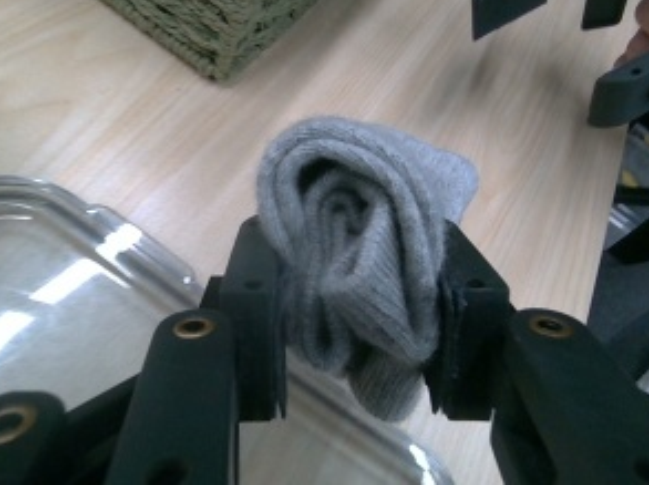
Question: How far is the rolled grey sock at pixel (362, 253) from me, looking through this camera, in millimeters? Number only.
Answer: 82

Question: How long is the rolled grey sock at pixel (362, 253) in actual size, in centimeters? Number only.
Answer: 4.6

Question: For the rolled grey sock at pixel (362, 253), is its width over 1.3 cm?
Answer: yep

